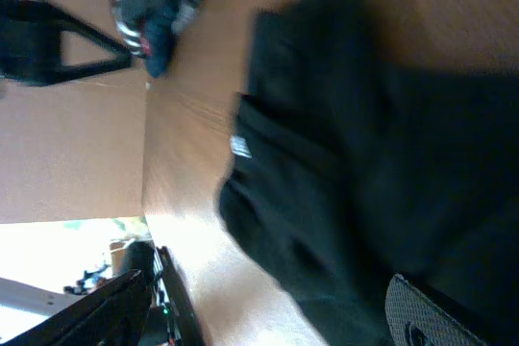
Which way should I jog the tool to line it up with the black fabric @ [406, 177], left or right?
Right
remaining end effector advance to the black fabric @ [406, 177]?
Approx. 6.2 cm
